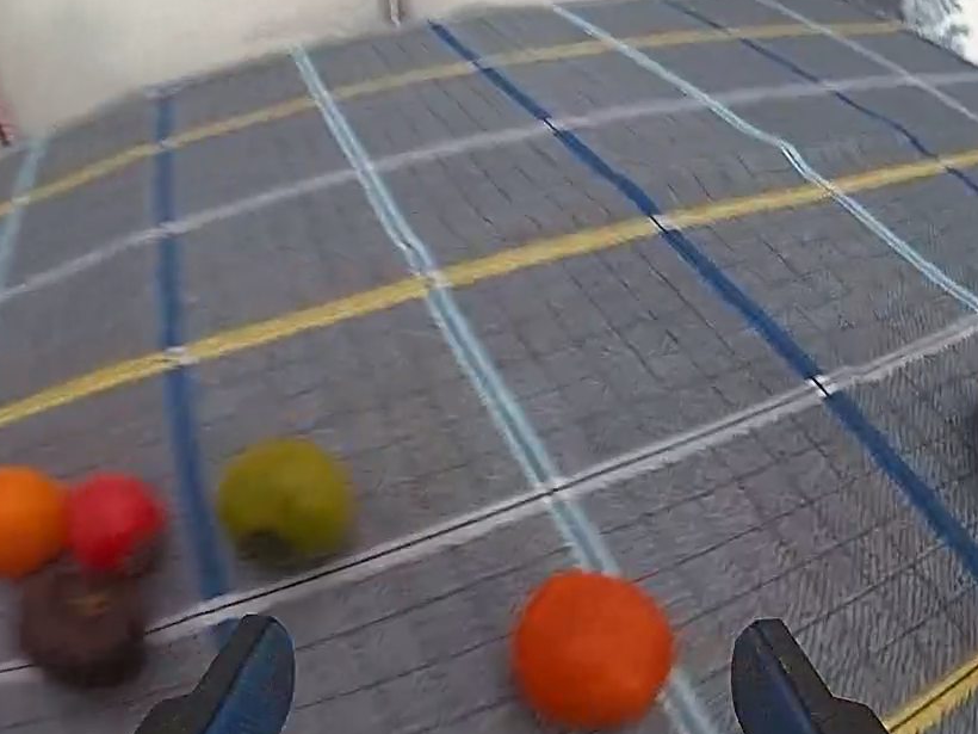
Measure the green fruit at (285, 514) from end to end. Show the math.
Actual size ≈ 3.4 cm
Edges: (285, 438), (285, 562)
Size in pixels = 562 - 438 = 124 px
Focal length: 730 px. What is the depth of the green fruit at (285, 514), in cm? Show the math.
Distance from the camera = focal length * actual size / size in pixels = 730 * 3.4 / 124 = 20.0 cm
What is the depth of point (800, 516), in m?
0.209
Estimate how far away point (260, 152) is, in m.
0.371
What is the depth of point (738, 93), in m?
0.407
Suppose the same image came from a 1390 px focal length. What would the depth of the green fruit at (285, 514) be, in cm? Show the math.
Distance from the camera = focal length * actual size / size in pixels = 1390 * 3.4 / 124 = 38.1 cm
